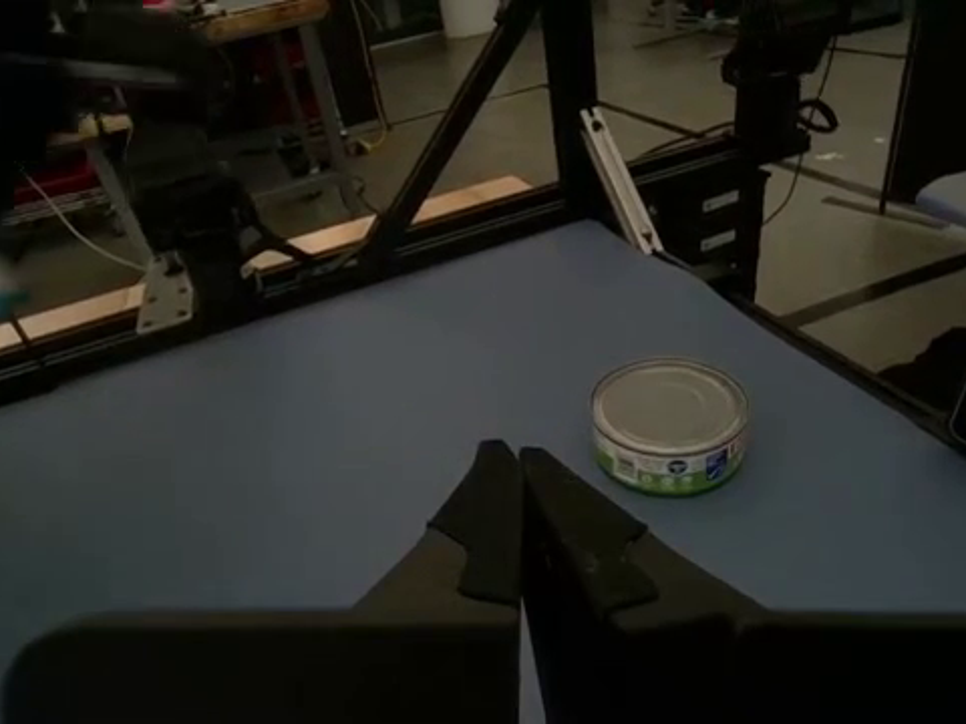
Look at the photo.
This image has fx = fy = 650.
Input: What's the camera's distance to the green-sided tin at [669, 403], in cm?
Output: Approximately 35.9 cm.
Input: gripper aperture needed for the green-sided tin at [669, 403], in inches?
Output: Close to 3.0 in.
